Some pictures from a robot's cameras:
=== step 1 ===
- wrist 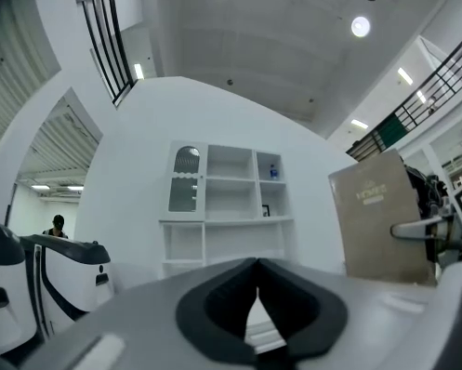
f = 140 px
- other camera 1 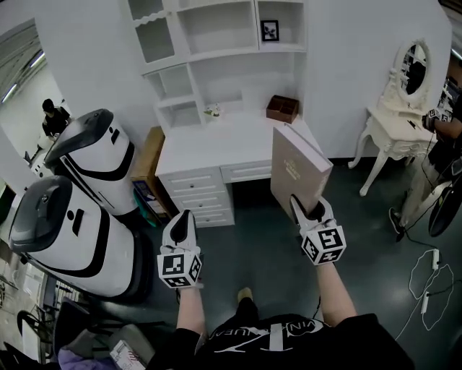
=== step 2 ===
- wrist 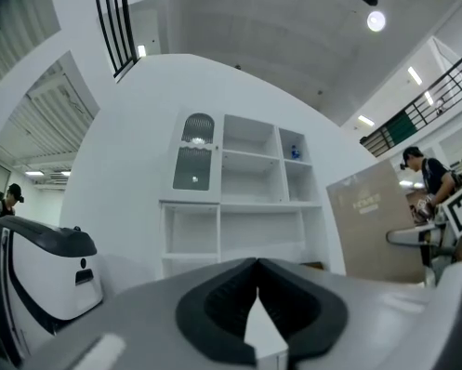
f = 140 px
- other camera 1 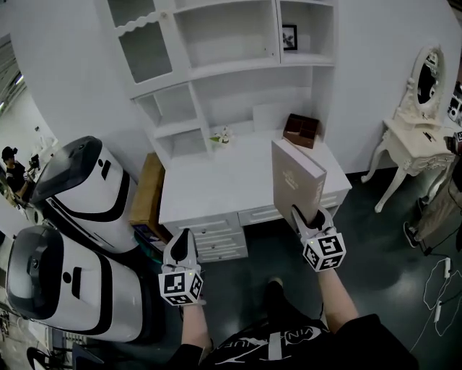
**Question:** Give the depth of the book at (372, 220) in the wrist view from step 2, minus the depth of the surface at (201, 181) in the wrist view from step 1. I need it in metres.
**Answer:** -0.83

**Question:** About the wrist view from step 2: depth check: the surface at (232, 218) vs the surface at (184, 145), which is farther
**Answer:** surface at (232, 218)

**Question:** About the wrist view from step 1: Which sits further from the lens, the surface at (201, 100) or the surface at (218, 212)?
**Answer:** surface at (201, 100)

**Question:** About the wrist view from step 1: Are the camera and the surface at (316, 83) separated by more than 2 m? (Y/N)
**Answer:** Y

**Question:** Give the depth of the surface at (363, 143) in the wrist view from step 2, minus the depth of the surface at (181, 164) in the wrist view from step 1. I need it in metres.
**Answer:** 2.07

